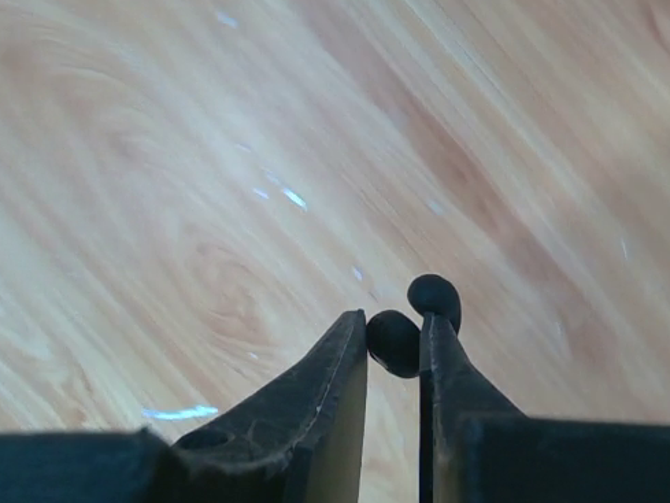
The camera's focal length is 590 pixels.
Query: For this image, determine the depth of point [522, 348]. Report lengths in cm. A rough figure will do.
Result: Around 23 cm.
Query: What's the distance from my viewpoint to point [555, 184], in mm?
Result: Around 214 mm.
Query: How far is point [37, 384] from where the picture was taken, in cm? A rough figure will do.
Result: Around 27 cm.
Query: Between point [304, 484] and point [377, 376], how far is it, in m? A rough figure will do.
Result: Around 0.18 m.
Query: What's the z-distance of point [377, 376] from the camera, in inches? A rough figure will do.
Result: Around 10 in.
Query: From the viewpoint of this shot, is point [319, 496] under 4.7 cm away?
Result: Nope.
